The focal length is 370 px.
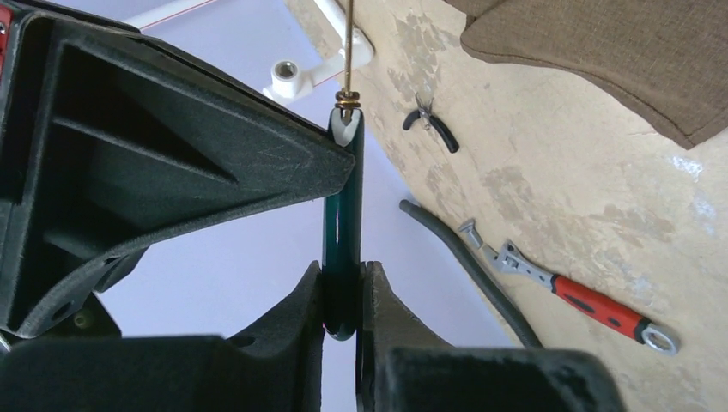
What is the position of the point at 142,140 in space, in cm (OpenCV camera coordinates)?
(-6.5, -2.0, 10.5)

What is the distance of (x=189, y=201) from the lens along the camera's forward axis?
0.11 meters

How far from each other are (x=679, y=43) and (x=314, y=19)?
1.893 feet

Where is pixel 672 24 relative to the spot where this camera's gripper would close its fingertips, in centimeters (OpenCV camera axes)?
(18.3, -13.2, 6.2)

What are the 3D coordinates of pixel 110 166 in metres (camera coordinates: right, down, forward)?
(-0.078, -0.013, 0.110)

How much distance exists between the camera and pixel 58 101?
0.09 meters

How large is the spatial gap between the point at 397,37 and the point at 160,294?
1.817 feet

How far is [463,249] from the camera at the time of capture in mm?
618

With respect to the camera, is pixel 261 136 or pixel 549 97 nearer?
pixel 261 136

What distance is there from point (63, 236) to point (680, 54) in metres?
0.31

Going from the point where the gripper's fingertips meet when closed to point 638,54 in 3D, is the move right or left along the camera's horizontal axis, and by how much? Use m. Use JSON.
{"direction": "right", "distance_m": 0.177}

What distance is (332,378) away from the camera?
0.65 meters

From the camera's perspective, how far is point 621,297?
389 millimetres

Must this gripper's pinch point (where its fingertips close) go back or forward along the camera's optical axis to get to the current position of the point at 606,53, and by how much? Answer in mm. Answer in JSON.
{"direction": "forward", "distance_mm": 94}

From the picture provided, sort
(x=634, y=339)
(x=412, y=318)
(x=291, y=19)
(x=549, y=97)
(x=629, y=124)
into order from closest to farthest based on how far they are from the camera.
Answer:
(x=412, y=318) → (x=629, y=124) → (x=549, y=97) → (x=634, y=339) → (x=291, y=19)

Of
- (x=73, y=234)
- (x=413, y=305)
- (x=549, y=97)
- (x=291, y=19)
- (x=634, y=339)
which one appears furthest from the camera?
(x=291, y=19)

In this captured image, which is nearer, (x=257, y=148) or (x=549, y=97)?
(x=257, y=148)

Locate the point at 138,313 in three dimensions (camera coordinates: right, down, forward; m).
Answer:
(-0.382, 0.172, 0.604)

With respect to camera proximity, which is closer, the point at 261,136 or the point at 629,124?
the point at 261,136

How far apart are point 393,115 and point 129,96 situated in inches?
20.56

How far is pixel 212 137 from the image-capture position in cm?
10.7

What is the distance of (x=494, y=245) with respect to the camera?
547mm

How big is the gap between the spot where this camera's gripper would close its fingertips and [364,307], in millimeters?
49

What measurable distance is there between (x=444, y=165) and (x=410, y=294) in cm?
27.4

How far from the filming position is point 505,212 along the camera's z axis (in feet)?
1.59

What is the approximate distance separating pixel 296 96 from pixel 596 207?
1.245 ft

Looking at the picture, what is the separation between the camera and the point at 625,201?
325 millimetres
